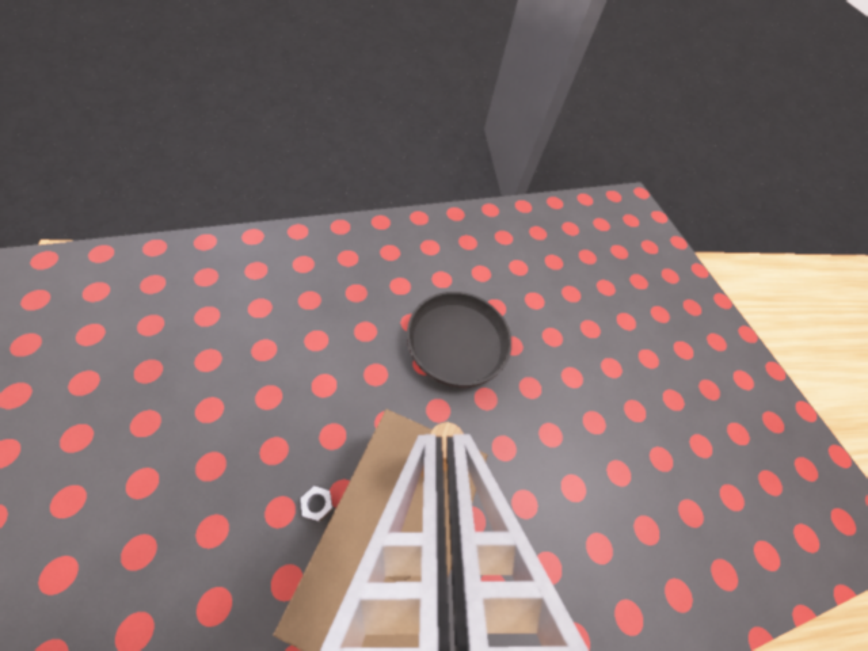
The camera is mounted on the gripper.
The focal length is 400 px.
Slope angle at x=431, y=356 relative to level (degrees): 0
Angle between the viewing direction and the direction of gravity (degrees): 32
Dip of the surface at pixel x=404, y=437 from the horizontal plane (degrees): 0
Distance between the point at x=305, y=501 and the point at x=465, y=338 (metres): 0.123
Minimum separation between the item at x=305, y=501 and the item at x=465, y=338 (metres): 0.076
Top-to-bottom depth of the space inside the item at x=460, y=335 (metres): 0.009
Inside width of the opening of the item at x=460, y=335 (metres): 0.060
